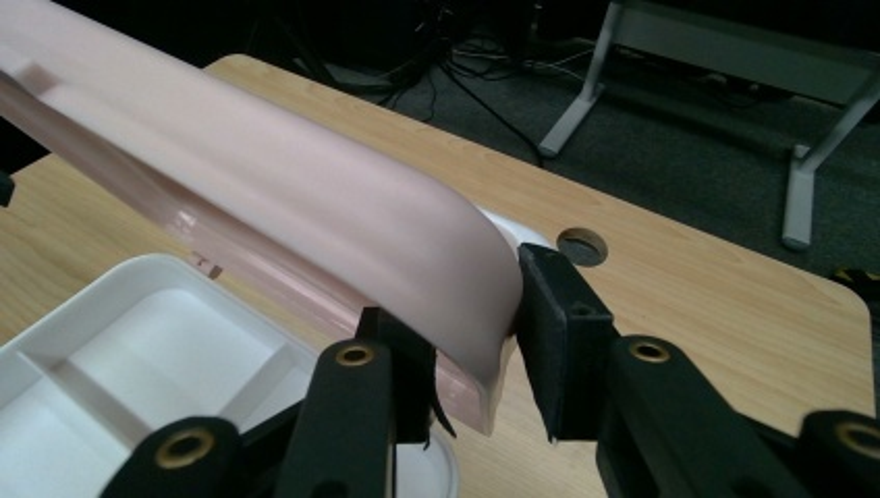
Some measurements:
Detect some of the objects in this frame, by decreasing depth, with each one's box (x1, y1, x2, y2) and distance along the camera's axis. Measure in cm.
- white metal desk frame: [540, 0, 880, 249]; 130.1 cm
- white divided tray: [0, 255, 459, 498]; 24.1 cm

